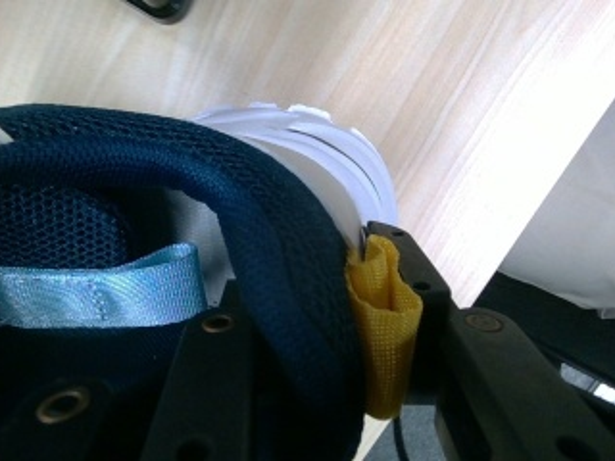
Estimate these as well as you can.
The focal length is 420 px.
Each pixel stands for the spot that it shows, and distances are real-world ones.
[INFO] Euclidean distance the spot at pixel 535,108 to the spot at pixel 462,179: 5.8 cm
[INFO] closest between the spot at pixel 548,262 and the spot at pixel 231,58: The spot at pixel 231,58
[INFO] camera range gap the spot at pixel 598,291 over the spot at pixel 535,108: 14.7 cm
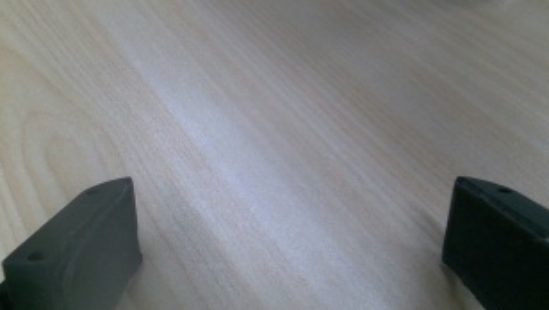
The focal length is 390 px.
[INFO] Euclidean distance the spot at pixel 319,205 to the spot at pixel 305,298: 2.6 cm
[INFO] closest between the spot at pixel 387,180 and the spot at pixel 539,257: The spot at pixel 539,257
